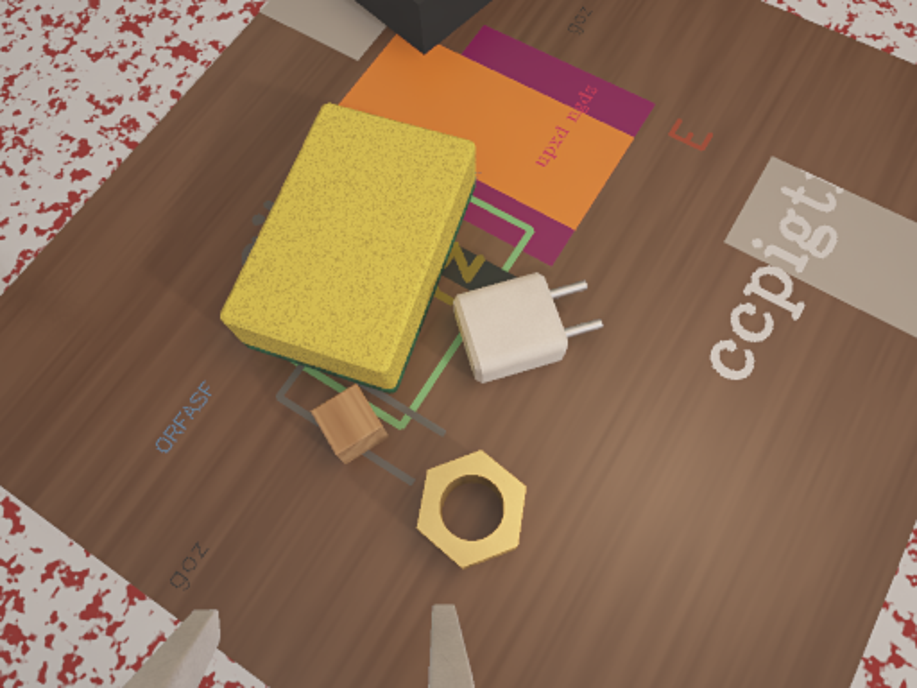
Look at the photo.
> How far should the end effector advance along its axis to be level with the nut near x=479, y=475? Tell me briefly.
10.0 centimetres from the fingertips.
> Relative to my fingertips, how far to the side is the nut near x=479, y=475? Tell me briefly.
Around 4.1 centimetres to the right.
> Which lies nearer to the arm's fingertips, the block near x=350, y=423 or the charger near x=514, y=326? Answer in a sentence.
That's the block.
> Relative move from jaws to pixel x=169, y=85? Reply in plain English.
11.7 centimetres to the left, 16.0 centimetres up and 23.4 centimetres forward from the fingertips.
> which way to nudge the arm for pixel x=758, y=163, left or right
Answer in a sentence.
The answer is right.
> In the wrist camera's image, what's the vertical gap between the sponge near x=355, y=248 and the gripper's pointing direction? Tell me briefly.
Roughly 8.1 centimetres up.
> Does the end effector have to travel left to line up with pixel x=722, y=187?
no
